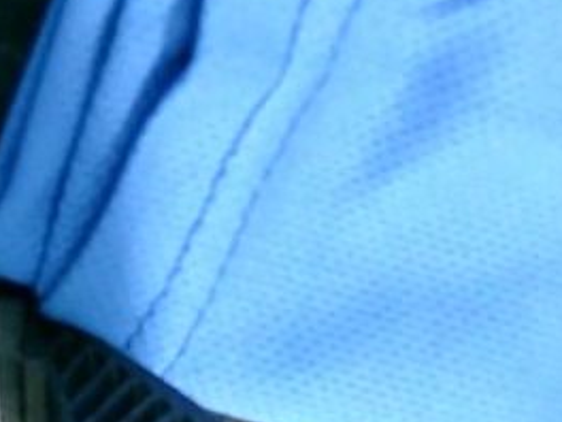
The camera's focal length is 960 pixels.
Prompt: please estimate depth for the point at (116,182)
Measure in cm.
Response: approx. 13 cm

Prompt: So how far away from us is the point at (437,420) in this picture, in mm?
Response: approx. 153 mm

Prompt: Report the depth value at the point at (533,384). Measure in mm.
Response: approx. 159 mm

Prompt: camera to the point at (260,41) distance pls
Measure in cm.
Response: approx. 13 cm

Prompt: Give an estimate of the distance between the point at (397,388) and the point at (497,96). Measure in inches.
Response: approx. 2 in

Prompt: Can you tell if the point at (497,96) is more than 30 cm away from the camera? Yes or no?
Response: no

